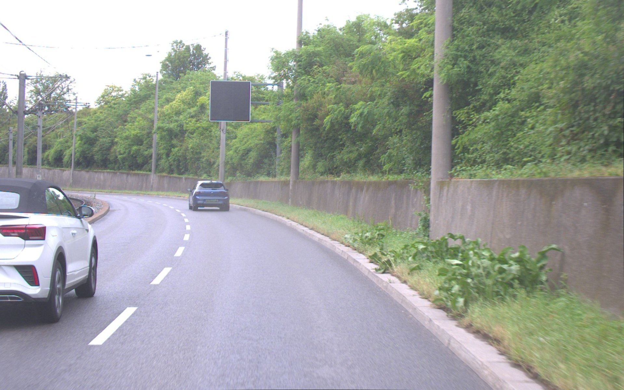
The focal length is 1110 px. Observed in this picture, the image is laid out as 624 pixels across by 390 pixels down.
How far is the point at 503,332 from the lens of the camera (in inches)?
379

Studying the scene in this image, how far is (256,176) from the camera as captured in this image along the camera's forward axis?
6910cm

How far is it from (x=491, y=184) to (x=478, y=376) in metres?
8.32

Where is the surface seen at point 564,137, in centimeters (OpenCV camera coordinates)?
(373, -77, 1633)

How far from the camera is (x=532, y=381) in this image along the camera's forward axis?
807 cm

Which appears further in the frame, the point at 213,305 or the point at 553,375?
the point at 213,305

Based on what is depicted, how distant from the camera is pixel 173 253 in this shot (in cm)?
2224

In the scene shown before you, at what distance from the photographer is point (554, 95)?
15.9 m

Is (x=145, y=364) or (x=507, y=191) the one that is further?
(x=507, y=191)

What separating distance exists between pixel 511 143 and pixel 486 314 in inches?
341

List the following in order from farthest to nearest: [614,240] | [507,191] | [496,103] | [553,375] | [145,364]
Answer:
[496,103]
[507,191]
[614,240]
[145,364]
[553,375]

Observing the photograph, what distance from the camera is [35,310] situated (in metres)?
10.6

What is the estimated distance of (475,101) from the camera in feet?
80.8

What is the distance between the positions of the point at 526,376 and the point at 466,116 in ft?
50.8

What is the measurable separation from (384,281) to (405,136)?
15845 millimetres

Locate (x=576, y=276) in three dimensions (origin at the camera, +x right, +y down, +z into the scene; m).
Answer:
(2.81, 0.89, 11.75)

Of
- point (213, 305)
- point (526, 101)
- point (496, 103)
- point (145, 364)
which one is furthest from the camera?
point (496, 103)

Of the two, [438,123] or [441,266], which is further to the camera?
[438,123]

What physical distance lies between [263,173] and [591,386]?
63.9m

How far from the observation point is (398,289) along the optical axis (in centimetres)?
1487

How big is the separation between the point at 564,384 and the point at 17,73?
49561mm

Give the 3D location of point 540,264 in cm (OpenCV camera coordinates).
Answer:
(244, 77, 1174)

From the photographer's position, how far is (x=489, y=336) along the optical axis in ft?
32.9
